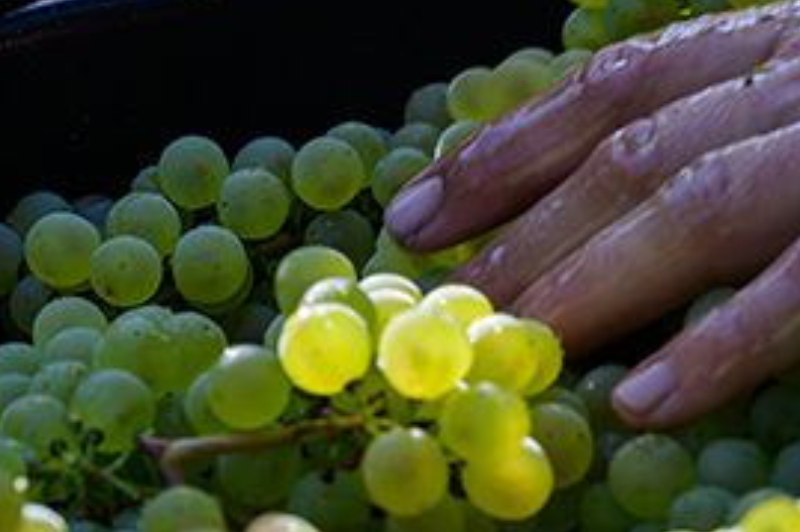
How far is the grape stem at 239,441 from the point at 736,462 in cm? -> 9.3
How far is the green grape at 405,471 from the point at 4,161 in cm? -> 20.4
How far is the point at 25,114 from the point at 358,185 in cm? -> 9.1
What's the depth of the grape stem at 239,441 in this frame in cm? -> 43.0
Estimate the distance between the camera and the green grape at 405,471. In cm, please. -> 41.3
Which lies at a shorter distance from the camera: the point at 736,462 or the point at 358,185? -> point at 736,462
What depth does the camera see the point at 25,114 at in cm? -> 57.6
Give me the range from the camera to the point at 4,161. In cm, please. -> 57.6
